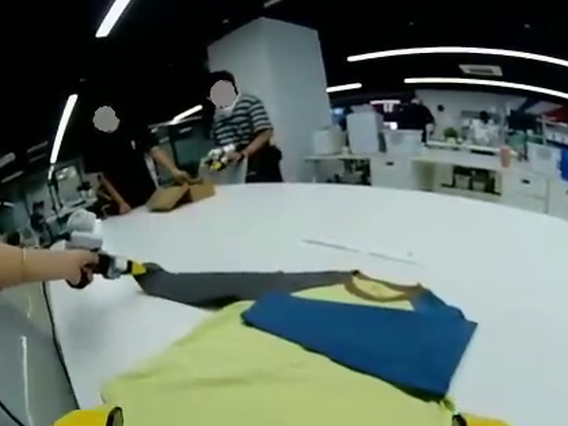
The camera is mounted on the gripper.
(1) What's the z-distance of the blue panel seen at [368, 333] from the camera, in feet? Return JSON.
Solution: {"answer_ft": 1.1}
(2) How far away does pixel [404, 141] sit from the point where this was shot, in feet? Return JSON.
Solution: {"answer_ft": 7.4}
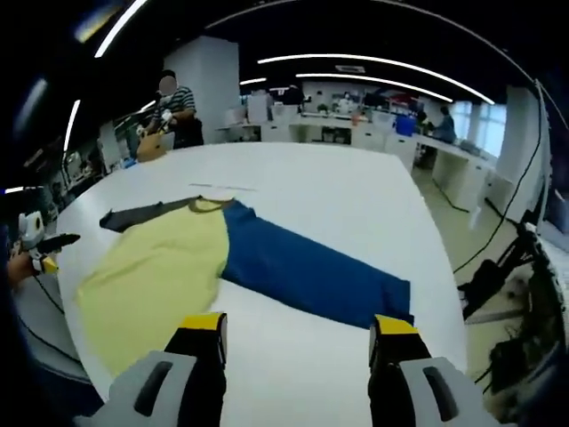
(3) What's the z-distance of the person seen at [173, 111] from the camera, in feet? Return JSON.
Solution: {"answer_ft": 3.8}
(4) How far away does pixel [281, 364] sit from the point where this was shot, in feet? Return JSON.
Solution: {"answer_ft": 0.5}
